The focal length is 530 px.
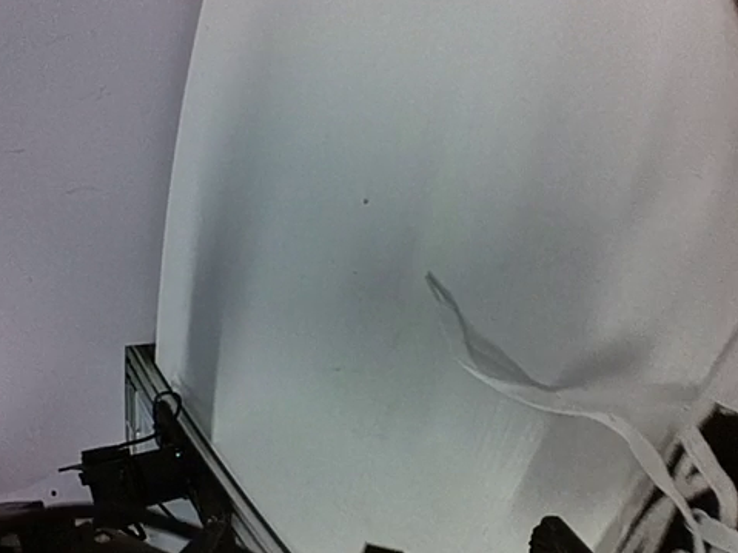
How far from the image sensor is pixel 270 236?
0.421m

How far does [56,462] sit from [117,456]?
261mm

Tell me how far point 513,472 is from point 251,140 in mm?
333

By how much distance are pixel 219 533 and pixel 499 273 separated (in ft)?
0.664

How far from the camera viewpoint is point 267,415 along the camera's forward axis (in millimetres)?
448

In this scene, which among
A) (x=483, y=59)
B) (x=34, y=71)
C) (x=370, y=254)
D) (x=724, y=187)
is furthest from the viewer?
(x=34, y=71)

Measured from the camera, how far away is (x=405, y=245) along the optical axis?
0.308m

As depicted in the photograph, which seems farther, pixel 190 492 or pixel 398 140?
pixel 190 492

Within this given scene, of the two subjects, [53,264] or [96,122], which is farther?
[53,264]

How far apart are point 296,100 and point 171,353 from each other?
1.235 feet

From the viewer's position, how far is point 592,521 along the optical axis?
224 mm

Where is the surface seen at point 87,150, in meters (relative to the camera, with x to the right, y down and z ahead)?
(-0.313, -0.139, 0.521)

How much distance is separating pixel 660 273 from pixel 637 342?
1.25 inches

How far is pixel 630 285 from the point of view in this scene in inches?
8.18

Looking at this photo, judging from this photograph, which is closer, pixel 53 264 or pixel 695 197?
pixel 695 197

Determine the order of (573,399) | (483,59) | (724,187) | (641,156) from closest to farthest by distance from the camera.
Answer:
(724,187) → (641,156) → (573,399) → (483,59)

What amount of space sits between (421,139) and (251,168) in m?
0.197

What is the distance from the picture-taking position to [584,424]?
0.745 feet

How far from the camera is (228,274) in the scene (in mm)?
484

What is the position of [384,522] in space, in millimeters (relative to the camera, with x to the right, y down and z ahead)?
(10, 170, 340)

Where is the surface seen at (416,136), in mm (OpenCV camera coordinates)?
(27, -80, 296)

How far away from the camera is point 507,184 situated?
25.3cm

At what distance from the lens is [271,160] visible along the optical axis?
0.414 metres
